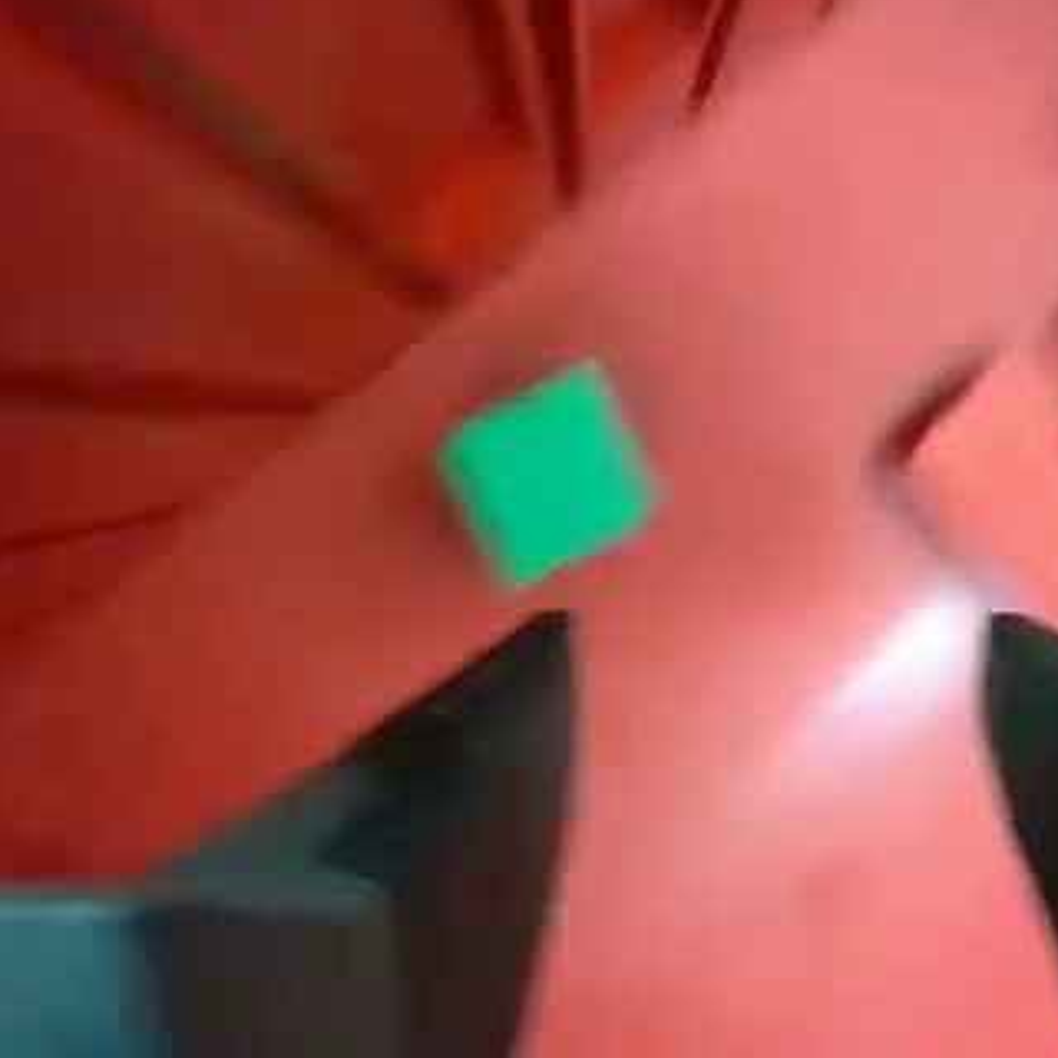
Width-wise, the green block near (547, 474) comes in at 0.034 m.
